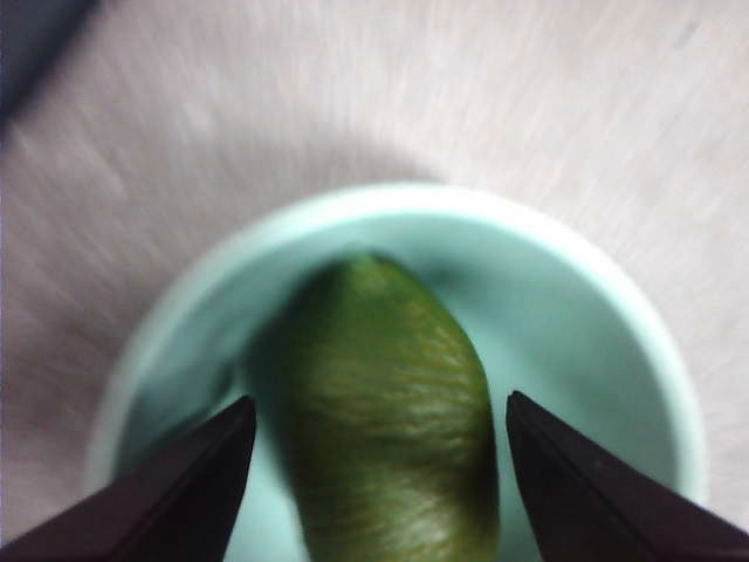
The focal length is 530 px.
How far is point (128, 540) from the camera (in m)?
0.072
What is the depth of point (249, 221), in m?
0.155
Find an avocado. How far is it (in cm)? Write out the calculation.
Position in the image: (386, 410)
Endpoints: (277, 457), (487, 386)
Size in pixels = √((487 - 277)² + (457 - 386)²) = 222 px
True size ≈ 4.8 cm
Depth = focal length × true size / size in pixels = 530 × 4.8 / 222 = 11.5 cm
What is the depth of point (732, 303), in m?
0.174
